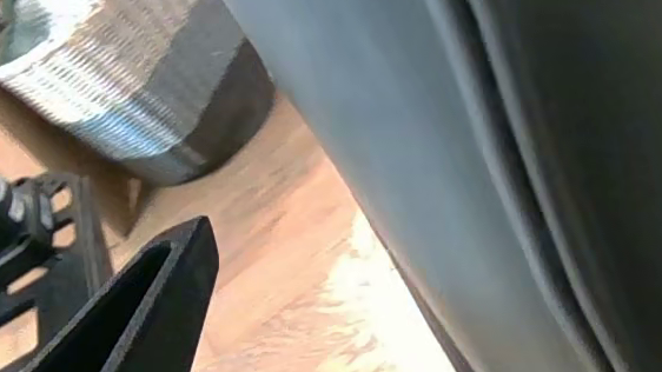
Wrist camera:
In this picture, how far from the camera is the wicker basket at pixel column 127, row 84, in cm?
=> Approx. 131.9 cm.
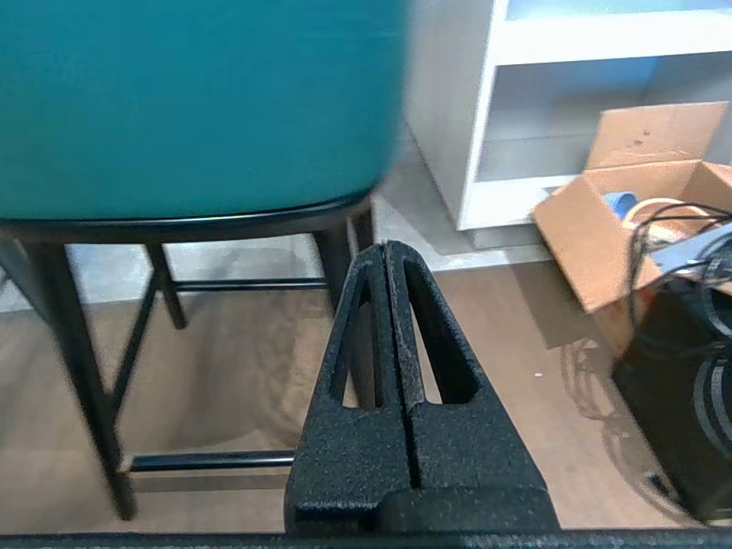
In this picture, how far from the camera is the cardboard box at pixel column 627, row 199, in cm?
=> Approx. 98.1 cm.
